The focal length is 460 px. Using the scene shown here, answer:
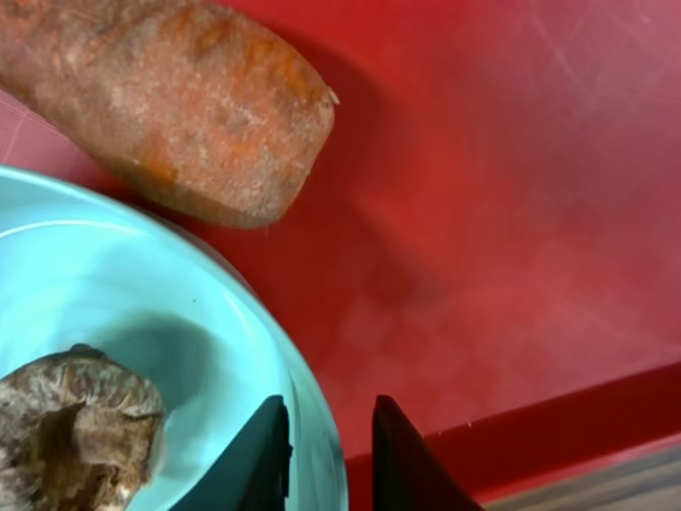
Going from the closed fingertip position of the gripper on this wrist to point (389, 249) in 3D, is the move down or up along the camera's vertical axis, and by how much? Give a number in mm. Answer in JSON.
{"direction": "up", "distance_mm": 36}

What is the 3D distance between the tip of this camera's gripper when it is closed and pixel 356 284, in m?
0.037

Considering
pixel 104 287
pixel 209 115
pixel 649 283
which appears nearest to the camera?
pixel 209 115

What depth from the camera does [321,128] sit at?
0.263 feet

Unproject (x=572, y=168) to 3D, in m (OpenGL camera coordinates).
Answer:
(0.060, 0.023, -0.120)

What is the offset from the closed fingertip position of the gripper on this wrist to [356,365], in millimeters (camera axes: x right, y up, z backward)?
(7, 4, -31)

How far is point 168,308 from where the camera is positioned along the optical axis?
112mm

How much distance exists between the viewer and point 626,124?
118mm

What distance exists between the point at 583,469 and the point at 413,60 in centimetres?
11.7

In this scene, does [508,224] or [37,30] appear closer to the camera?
[37,30]

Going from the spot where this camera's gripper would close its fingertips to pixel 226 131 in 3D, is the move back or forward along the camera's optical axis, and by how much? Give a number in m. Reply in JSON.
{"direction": "back", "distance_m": 0.023}

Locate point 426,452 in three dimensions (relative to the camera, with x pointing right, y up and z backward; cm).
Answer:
(1.3, -3.0, -7.0)

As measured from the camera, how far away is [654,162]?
12.2cm

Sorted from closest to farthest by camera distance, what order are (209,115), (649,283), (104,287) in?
(209,115)
(104,287)
(649,283)

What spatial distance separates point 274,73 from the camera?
7.5 centimetres

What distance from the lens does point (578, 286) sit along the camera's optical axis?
12.8 cm

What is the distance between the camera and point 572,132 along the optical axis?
11.7 centimetres

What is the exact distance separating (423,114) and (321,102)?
41mm

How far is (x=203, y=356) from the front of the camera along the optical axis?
0.381 ft

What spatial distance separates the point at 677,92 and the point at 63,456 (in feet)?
0.554

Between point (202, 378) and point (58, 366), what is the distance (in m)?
0.036

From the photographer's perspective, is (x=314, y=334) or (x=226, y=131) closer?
(x=226, y=131)

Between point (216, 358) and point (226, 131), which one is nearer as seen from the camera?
point (226, 131)

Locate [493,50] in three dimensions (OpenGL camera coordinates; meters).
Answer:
(0.036, 0.049, -0.110)

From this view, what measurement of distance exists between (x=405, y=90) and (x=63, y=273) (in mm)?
92

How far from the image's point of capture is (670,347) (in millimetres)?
137

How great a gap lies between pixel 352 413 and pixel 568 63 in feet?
0.352
